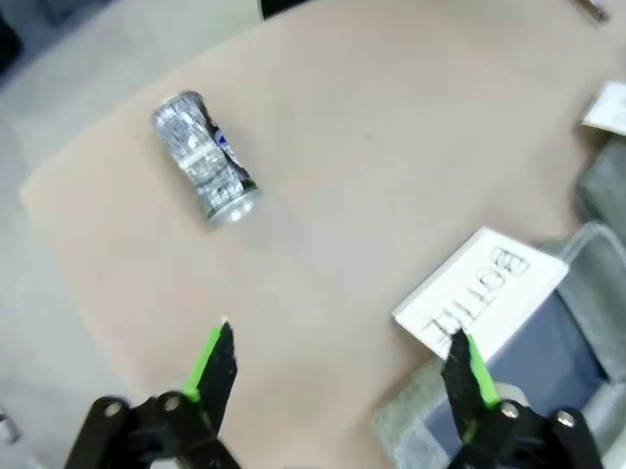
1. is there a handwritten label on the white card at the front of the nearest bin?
yes, there is
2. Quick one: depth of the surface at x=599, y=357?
about 35.4 centimeters
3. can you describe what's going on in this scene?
a black gripper with green strips on its fingers is over a tan tabletop. a silvery can lies on its side on the table, and there are grey fabric bins with white cards on the right.
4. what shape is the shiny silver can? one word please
cylindrical
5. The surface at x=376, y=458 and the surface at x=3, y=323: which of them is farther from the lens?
the surface at x=3, y=323
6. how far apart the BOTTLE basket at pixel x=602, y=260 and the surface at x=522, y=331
about 11.3 centimeters
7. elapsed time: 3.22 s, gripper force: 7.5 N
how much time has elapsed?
3.22 s
